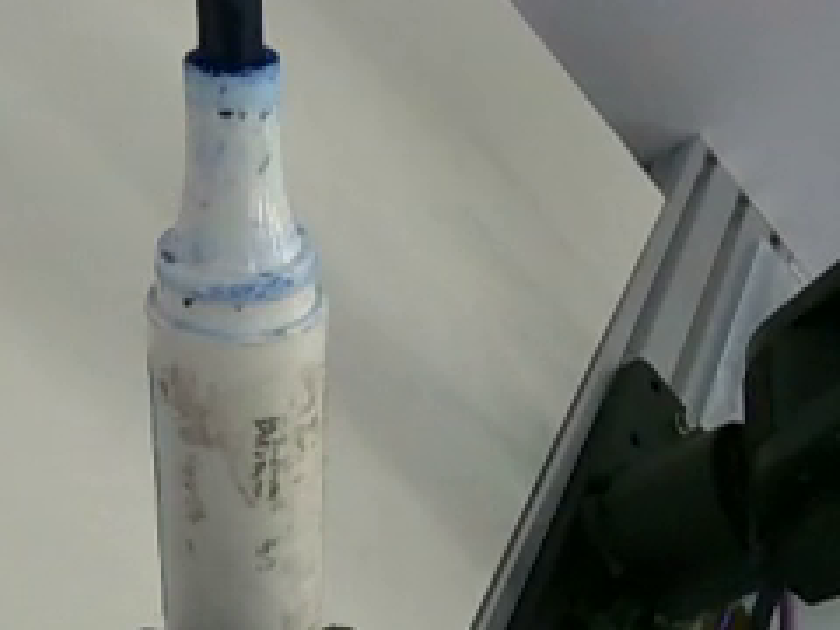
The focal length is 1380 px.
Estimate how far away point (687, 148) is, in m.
0.74
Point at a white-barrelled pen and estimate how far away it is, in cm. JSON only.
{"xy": [232, 351], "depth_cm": 10.7}
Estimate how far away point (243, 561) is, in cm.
12.0
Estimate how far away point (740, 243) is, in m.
0.73
